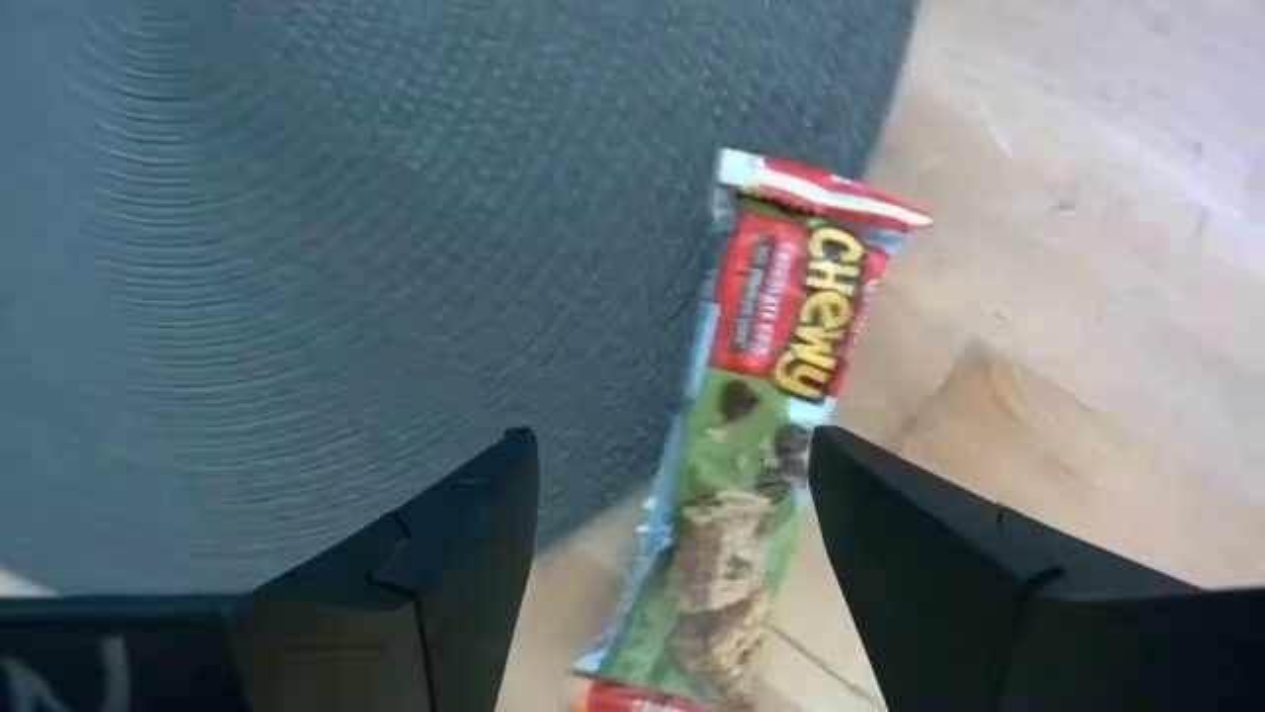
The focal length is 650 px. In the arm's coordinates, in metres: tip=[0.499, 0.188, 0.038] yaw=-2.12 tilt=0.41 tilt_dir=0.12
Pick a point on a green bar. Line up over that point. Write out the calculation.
Green bar: pixel (761, 455)
Going straight down, the gripper lands at: (706, 442)
Gap right in the image ~ 0.011 m
Gap up in the image ~ -0.003 m
Image right, in the arm's axes = (cos(yaw), sin(yaw)) = (cos(-2.12), sin(-2.12)) = (-0.522, -0.853)
Image up, in the arm's axes = (-sin(yaw), cos(yaw)) = (0.853, -0.522)
Move = gap right * image right + gap up * image up = 0.011 * (-0.522, -0.853) + (-0.003) * (0.853, -0.522) = (-0.008, -0.008) m
Goal = tip + move = (0.499, 0.188) + (-0.008, -0.008) = (0.491, 0.180) m
Distance to move = sqrt((-0.008)**2 + (-0.008)**2) = 0.011 m
Lined up to begin with (within 0.02 m)? 0.011 < 0.02, so yes
